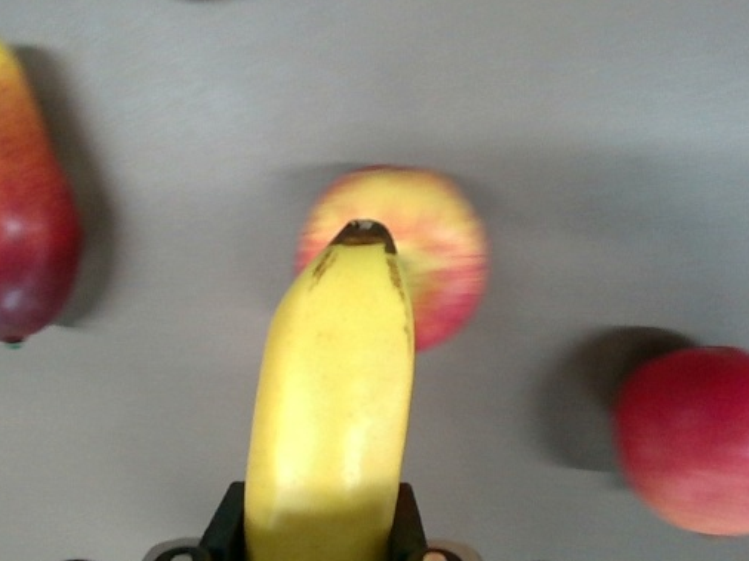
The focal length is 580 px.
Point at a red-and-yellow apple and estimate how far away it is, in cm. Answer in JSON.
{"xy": [717, 430], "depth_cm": 21.3}
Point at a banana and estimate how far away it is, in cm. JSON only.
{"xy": [336, 378], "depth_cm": 12.3}
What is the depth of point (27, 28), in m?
0.235
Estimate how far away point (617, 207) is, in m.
0.249
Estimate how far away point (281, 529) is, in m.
0.127
